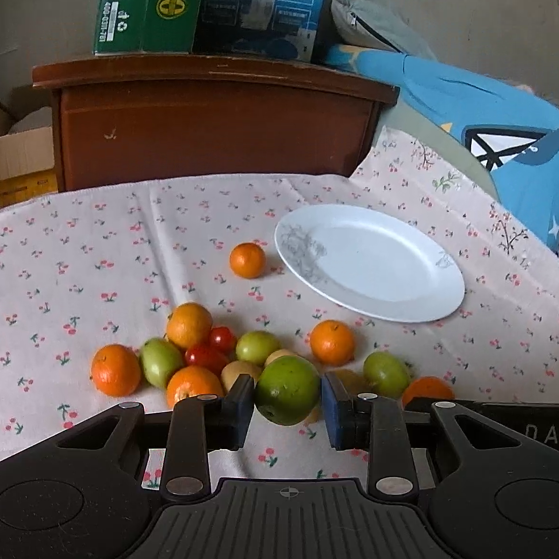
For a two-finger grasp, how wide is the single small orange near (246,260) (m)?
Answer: about 0.032 m
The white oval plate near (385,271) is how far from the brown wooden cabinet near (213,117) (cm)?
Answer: about 27.3 cm
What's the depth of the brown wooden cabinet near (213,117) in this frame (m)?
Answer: about 0.393 m
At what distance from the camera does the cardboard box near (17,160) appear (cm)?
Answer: about 39.3 cm
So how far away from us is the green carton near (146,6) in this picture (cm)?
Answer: about 26.1 cm
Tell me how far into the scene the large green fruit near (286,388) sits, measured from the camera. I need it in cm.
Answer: about 13.9 cm
